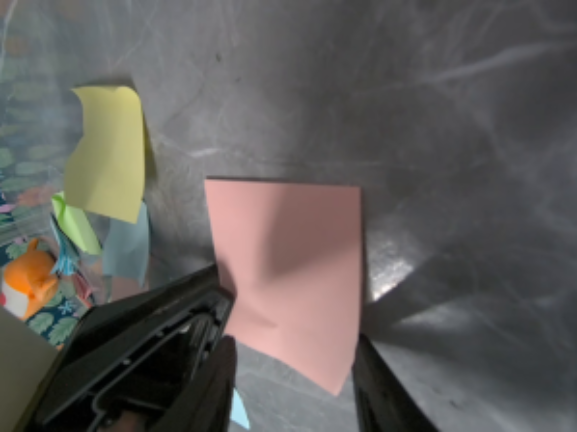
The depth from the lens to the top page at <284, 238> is 0.10 metres.
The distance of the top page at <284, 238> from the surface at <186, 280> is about 0.06 metres.
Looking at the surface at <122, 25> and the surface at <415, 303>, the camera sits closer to the surface at <415, 303>.
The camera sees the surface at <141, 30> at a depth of 0.10 metres.
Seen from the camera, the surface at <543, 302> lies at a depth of 0.06 metres.
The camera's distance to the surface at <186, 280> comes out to 0.13 metres.
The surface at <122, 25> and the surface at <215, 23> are 0.06 metres apart.
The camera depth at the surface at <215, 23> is 0.08 metres.
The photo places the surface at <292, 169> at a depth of 0.09 metres.
